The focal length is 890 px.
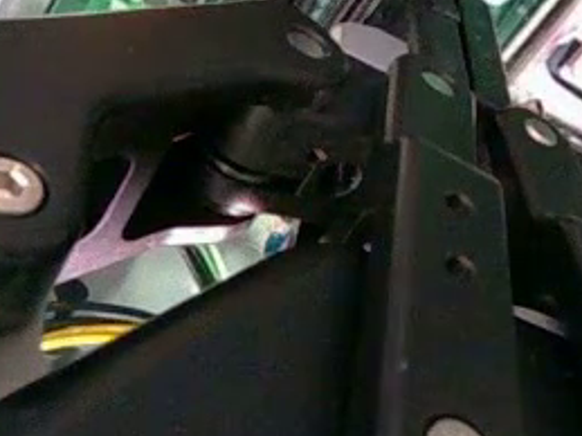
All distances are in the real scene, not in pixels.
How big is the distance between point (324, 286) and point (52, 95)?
1.27 inches

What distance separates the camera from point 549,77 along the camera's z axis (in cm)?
19.6

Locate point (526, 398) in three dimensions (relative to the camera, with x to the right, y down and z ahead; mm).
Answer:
(22, 17, 86)

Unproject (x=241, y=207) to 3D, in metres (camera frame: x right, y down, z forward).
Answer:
(-0.006, -0.001, 0.113)

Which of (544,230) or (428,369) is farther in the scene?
(544,230)

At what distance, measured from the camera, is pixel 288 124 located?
11.2 cm

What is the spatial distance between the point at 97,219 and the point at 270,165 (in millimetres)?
23

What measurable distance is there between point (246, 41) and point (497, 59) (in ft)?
0.171

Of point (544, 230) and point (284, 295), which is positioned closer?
point (284, 295)

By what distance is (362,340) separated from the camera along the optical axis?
8.0cm

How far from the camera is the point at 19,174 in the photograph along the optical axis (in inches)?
3.10

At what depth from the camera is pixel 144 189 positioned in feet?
0.362

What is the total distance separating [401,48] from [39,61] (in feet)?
0.225

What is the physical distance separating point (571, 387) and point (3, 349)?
5.3 cm

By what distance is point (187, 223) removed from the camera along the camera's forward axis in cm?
11.1

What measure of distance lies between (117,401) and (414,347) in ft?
0.078

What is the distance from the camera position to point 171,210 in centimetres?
11.1

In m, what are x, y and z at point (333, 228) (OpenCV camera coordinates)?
(0.005, 0.001, 0.107)

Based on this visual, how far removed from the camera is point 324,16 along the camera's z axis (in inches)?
7.58

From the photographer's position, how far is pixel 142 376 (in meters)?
0.071
